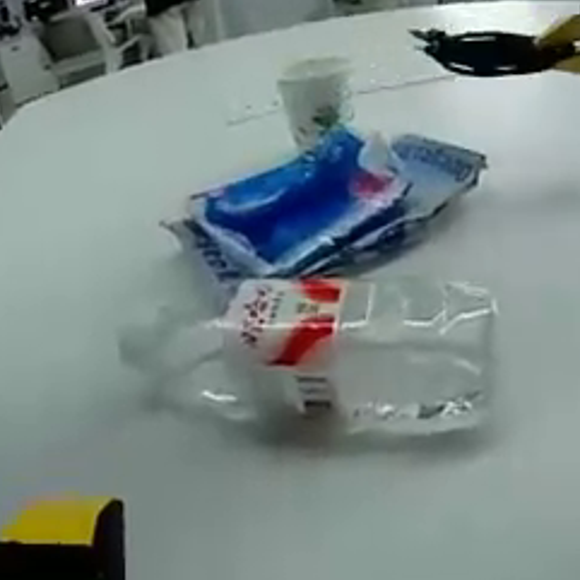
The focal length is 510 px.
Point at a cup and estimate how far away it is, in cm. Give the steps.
Position in the image: (314, 85)
Edges: (282, 104), (347, 104)
Apparent size = 347 − 282 = 65 px
Actual size ≈ 5.4 cm
Depth = focal length × actual size / apparent size = 510 × 5.4 / 65 = 42.4 cm
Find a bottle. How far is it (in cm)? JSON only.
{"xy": [357, 354], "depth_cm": 19.4}
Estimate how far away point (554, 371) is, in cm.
23.1
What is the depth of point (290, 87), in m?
0.391
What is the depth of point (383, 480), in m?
0.197
